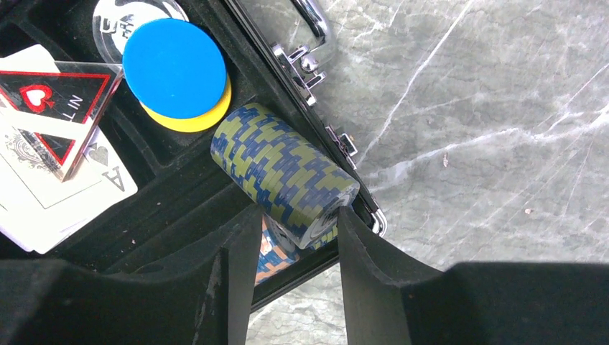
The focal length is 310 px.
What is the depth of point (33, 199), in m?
0.17
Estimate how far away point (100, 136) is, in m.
0.17
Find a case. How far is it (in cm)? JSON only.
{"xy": [189, 199], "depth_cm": 19.7}
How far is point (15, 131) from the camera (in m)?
0.16
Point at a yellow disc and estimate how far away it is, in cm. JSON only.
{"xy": [193, 125], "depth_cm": 17.6}
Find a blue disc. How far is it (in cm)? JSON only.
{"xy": [174, 67], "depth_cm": 15.6}
